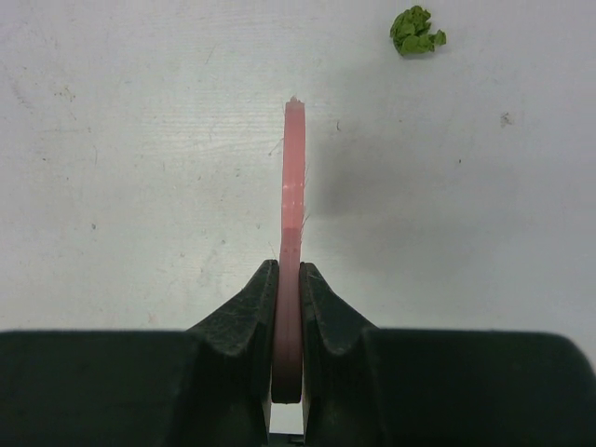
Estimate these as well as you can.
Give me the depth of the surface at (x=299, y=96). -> 32.4 centimeters
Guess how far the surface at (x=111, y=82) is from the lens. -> 33.6 centimeters
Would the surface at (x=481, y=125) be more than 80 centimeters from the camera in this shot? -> nope
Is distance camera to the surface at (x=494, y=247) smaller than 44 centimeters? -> yep
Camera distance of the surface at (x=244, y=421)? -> 6.1 centimeters
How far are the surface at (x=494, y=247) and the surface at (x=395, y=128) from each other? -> 14.2 centimeters
